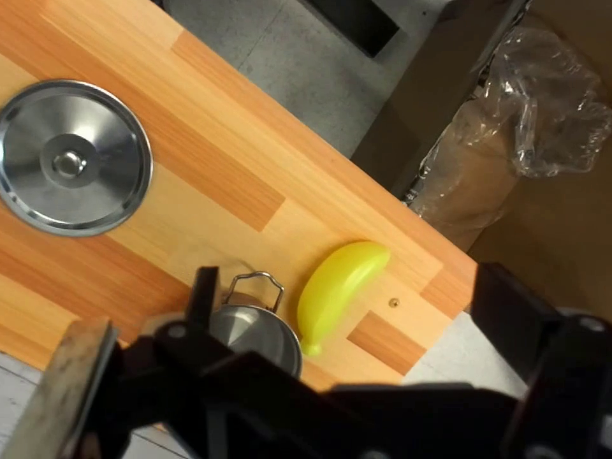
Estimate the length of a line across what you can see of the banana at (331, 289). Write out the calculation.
Physical size ≈ 3.2 cm
Endpoints: (312, 275), (349, 303)
Apparent size = √((349 - 312)² + (303 - 275)²) = 46 px
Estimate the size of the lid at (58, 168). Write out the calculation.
Physical size ≈ 9.7 cm
Endpoints: (14, 213), (123, 104)
Apparent size = √((123 - 14)² + (213 - 104)²) = 154 px
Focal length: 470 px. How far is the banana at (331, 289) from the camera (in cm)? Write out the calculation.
Depth = focal length · physical size / apparent size = 470 · 3.2 / 46 = 32.7 cm
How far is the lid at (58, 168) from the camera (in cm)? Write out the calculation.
Depth = focal length · physical size / apparent size = 470 · 9.7 / 154 = 29.6 cm
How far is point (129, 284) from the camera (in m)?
0.323
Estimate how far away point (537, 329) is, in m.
0.126
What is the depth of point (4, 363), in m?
0.320
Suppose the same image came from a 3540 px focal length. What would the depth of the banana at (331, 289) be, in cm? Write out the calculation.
Depth = focal length · physical size / apparent size = 3540 · 3.2 / 46 = 246.3 cm
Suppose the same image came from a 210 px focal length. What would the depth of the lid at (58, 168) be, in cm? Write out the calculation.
Depth = focal length · physical size / apparent size = 210 · 9.7 / 154 = 13.2 cm
